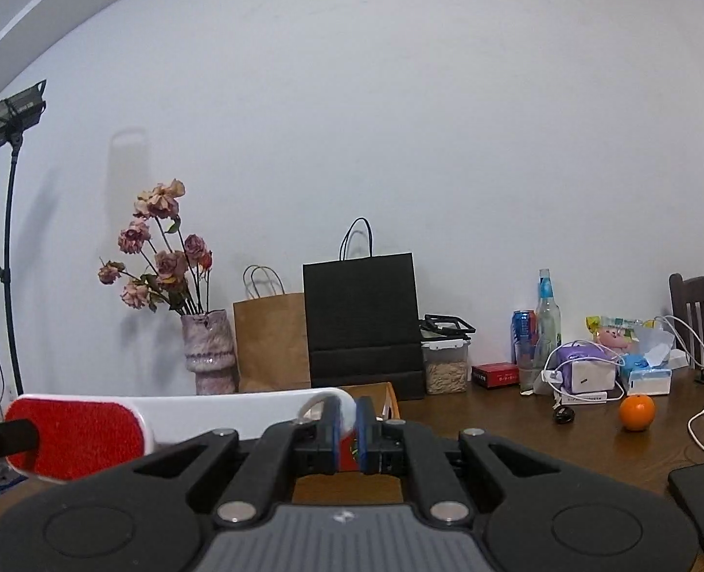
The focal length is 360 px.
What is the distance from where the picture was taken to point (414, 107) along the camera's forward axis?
2.955 ft

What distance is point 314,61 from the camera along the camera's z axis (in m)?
0.94

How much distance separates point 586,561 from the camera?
3.3cm

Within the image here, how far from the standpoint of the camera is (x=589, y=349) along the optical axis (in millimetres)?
618

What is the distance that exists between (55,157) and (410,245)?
145.9 cm

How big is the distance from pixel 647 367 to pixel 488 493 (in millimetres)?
737

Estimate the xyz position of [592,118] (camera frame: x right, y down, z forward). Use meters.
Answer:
(0.725, -0.527, 0.836)

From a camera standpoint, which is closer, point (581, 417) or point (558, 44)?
point (581, 417)

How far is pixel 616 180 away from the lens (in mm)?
825

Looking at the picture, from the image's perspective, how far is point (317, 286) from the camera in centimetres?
82.2

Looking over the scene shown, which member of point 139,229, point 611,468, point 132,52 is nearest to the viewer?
point 611,468

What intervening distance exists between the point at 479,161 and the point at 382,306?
47.1 centimetres

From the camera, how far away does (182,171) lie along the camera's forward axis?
981 mm

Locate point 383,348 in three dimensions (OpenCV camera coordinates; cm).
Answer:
(6.9, 13.8, 79.2)

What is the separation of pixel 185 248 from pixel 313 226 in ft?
1.08

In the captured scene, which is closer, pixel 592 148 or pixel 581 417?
pixel 581 417

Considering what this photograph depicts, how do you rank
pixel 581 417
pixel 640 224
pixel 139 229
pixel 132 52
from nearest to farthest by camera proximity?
1. pixel 581 417
2. pixel 139 229
3. pixel 640 224
4. pixel 132 52

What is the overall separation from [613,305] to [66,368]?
73.29 inches

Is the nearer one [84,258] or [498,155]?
[498,155]

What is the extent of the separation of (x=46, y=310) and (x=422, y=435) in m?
1.56

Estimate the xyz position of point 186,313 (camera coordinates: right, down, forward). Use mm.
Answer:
(-425, 65, 863)

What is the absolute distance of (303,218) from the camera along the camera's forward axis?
93.2 centimetres

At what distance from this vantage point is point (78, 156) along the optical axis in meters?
1.04
